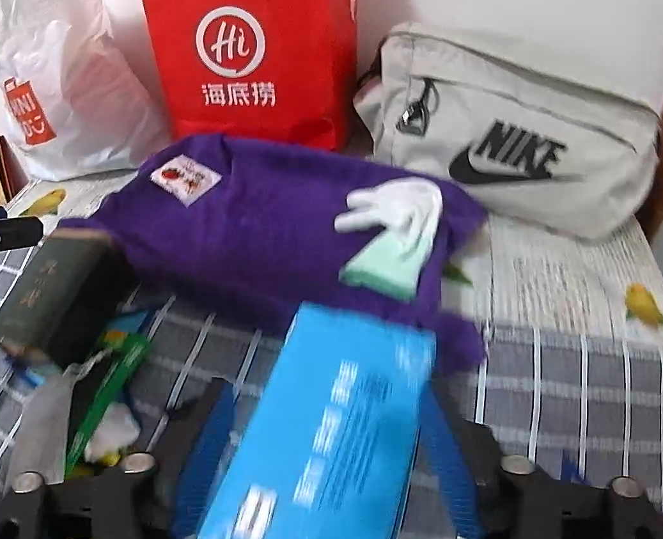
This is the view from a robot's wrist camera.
The range offset of the spot at pixel (552, 341) beyond the spot at pixel (51, 362) is 4.1 cm.
From the viewpoint of this photo, the spot at pixel (553, 323) is 30.0 cm away.
The direct distance between the spot at pixel (51, 362) and the spot at pixel (424, 107) works out to 40.4 cm.
The depth of the spot at pixel (424, 107) is 37.1 cm.
Seen from the camera, the spot at pixel (158, 286) lies at a depth of 31.7 cm.
The spot at pixel (66, 376) sits 22.8 cm from the camera.
The spot at pixel (579, 179) is at a depth of 33.9 cm.
